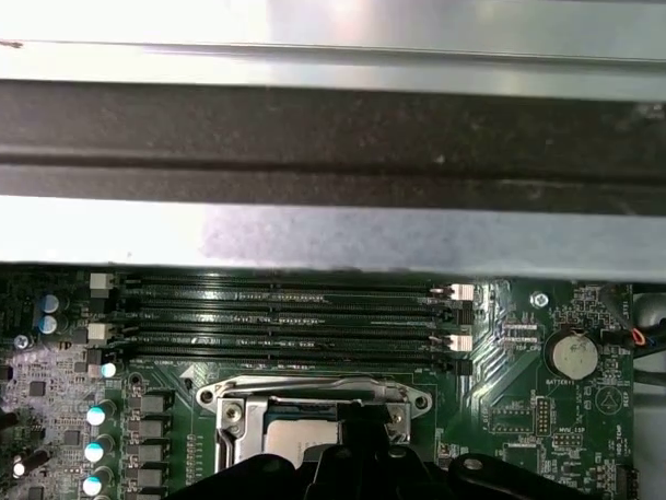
From this vantage point, how far off is the cpu cover at 314,394? Answer in a sentence.
I'd say 18.7 centimetres.
depth from camera for the surface at 187,460
Tell me briefly.
Around 18.7 centimetres.
how far is it the surface at 620,330 to the cpu cover at 314,394
Tell me briefly.
About 13.9 centimetres.
What depth does the camera see the surface at 67,457 at? Tell me briefly.
About 18.7 centimetres from the camera.
Looking at this photo, what's the depth of the surface at 486,282? Answer in a sentence.
Its depth is about 19.3 centimetres.
Could you tell me how far apart the surface at 67,457 and the surface at 514,416 really are? Tell me briefly.
About 19.8 centimetres apart.
Which is the more faraway one, the surface at 549,34 or the surface at 620,330? Answer in a sentence.
The surface at 549,34 is further away.
Check: the surface at 514,416 nearer than 30 centimetres to camera?
yep
